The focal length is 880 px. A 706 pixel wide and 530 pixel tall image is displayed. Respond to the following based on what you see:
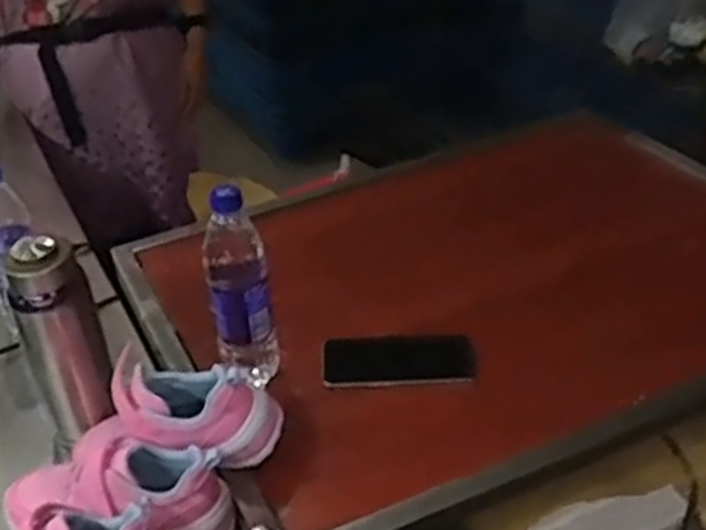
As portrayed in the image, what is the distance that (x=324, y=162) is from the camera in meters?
2.94

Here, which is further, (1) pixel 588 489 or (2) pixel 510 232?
(2) pixel 510 232

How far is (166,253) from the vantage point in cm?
111.3

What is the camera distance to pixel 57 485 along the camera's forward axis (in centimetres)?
80.7

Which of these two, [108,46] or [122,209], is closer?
[108,46]

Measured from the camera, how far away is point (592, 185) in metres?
1.18

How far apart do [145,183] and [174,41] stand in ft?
0.94

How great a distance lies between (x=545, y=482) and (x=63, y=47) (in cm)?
108.6

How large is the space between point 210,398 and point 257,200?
1.914 feet

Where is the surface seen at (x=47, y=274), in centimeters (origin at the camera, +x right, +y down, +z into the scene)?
(-28.6, 0.9, 80.3)

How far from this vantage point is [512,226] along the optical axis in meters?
1.27

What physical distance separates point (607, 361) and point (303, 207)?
0.53m

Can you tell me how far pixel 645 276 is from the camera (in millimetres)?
1277

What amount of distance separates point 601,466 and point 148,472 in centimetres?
44.3

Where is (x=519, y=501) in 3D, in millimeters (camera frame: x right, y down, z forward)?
(160, 228, 864)

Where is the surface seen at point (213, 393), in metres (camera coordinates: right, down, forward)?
(-0.128, 0.118, 0.800)

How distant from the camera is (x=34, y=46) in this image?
4.850ft

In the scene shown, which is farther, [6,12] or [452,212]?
[6,12]

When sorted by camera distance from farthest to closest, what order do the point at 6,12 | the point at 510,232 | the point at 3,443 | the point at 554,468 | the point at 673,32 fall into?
the point at 673,32, the point at 6,12, the point at 510,232, the point at 3,443, the point at 554,468

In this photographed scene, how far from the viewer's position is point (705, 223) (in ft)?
3.91

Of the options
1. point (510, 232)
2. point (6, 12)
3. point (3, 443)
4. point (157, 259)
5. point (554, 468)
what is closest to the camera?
point (554, 468)

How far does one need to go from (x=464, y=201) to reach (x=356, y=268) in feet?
0.64

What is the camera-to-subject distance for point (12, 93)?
158.6 cm
